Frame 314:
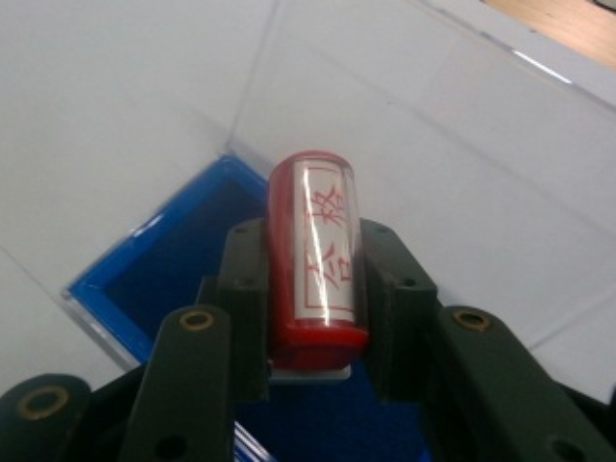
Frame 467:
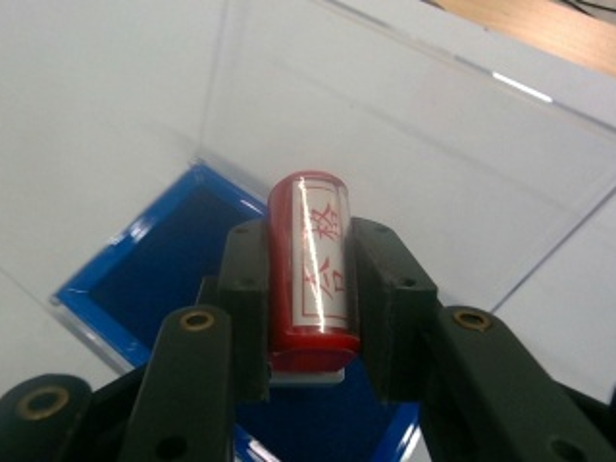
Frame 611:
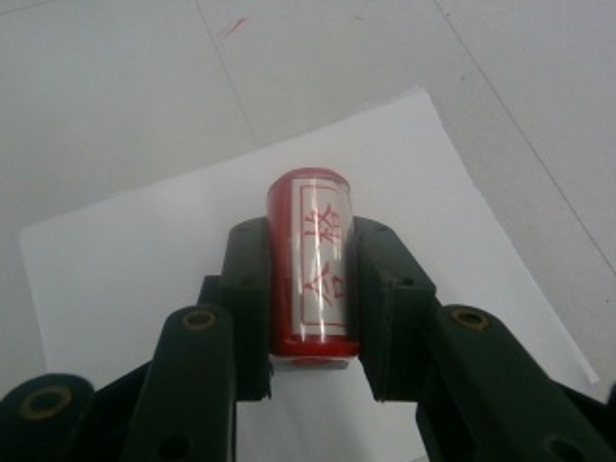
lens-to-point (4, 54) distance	151 mm
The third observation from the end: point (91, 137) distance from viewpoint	185 mm
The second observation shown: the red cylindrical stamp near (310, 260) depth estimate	92 mm
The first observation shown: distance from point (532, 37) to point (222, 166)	223 mm
